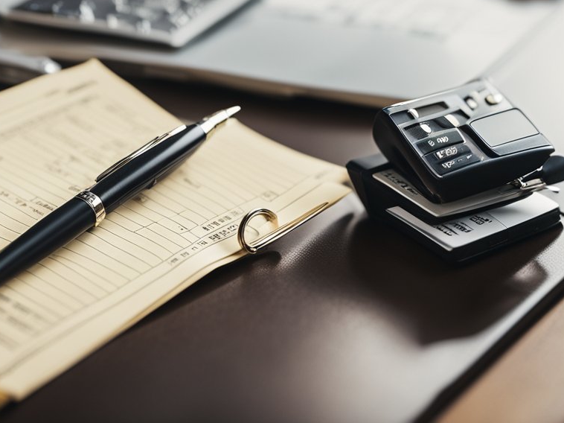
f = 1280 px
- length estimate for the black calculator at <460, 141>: 6 cm.
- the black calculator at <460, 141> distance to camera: 42 cm.
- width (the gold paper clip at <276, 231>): 1 cm.
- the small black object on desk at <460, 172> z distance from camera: 41 cm.
